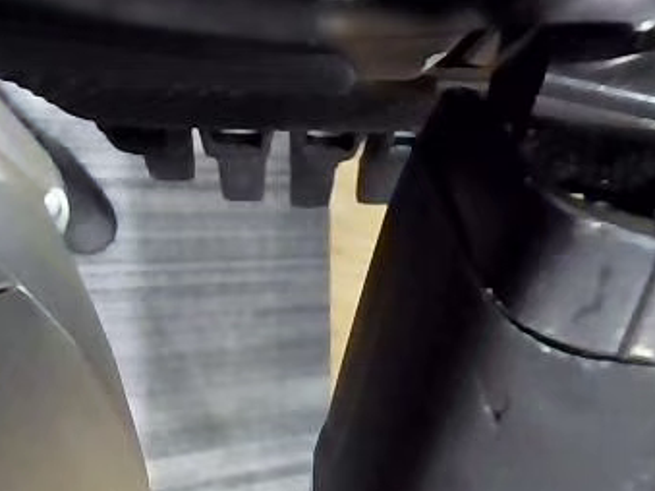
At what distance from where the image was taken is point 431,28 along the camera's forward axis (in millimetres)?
49

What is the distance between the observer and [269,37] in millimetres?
50

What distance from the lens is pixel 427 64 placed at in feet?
0.185

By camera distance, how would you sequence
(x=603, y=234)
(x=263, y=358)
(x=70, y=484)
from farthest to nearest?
(x=263, y=358) → (x=70, y=484) → (x=603, y=234)

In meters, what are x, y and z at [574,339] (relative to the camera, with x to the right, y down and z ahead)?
(0.021, 0.008, 0.050)

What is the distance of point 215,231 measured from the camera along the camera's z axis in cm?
64.0

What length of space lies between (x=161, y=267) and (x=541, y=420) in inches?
23.88

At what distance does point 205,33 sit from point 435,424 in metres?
0.042

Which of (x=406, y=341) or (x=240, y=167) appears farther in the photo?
(x=240, y=167)

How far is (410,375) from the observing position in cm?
6.0

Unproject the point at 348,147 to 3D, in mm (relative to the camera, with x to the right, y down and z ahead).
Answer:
(4, -18, 108)

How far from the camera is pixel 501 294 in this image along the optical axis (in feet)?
0.167

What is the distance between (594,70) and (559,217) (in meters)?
0.015

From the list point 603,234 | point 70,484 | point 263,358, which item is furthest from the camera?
point 263,358

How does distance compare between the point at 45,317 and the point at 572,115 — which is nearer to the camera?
the point at 572,115

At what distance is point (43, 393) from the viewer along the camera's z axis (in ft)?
0.375

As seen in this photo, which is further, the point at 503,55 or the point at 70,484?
the point at 70,484

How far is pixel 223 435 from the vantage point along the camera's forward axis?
2.203ft

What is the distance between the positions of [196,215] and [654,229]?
0.609m

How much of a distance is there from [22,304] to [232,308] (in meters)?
0.531

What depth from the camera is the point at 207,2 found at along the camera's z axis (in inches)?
1.83

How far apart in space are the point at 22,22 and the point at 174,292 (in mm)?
606

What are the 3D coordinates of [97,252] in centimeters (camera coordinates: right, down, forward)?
(-24.1, 0.8, 60.0)
